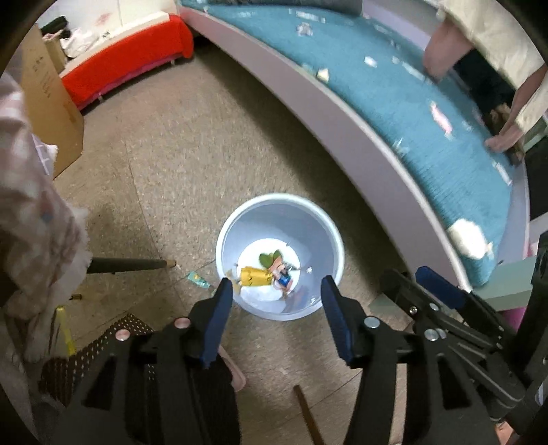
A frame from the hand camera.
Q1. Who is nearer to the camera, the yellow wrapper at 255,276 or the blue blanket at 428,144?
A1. blue blanket

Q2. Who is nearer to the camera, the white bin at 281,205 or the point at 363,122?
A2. point at 363,122

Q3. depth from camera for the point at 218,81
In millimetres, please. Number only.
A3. 877

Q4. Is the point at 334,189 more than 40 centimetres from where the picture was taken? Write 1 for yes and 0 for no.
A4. 1

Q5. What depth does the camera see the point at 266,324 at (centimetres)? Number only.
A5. 59.5

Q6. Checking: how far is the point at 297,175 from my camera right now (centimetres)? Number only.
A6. 75.6

